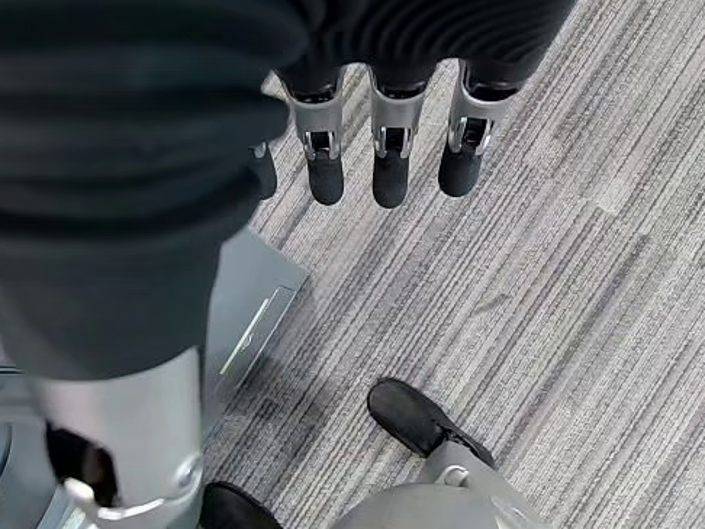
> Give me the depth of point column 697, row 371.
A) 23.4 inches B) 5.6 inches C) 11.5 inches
A
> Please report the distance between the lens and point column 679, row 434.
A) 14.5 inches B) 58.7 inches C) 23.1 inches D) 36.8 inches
C
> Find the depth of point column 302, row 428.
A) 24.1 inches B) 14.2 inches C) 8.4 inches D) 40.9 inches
A
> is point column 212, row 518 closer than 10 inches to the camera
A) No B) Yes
A
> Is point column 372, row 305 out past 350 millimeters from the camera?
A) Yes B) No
A
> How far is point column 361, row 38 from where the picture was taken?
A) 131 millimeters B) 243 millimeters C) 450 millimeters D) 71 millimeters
D
